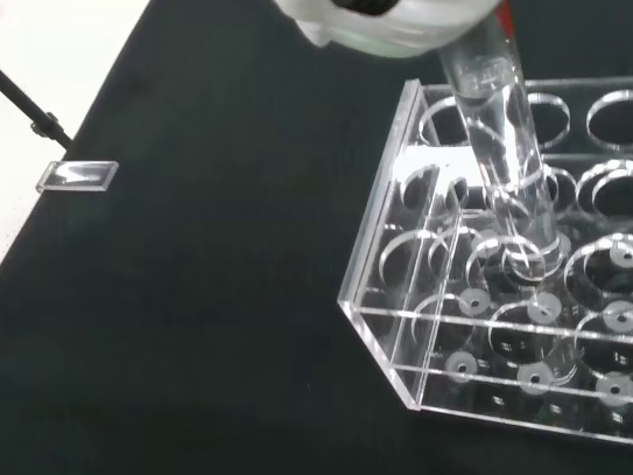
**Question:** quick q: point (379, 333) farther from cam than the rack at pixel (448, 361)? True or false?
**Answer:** false

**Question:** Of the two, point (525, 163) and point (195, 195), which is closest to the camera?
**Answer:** point (525, 163)

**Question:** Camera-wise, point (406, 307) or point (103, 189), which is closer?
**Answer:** point (406, 307)

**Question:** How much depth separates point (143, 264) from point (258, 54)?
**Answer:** 57 mm

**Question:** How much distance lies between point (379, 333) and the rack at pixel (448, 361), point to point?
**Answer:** 46 mm

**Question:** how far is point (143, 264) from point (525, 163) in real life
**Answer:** 196 mm

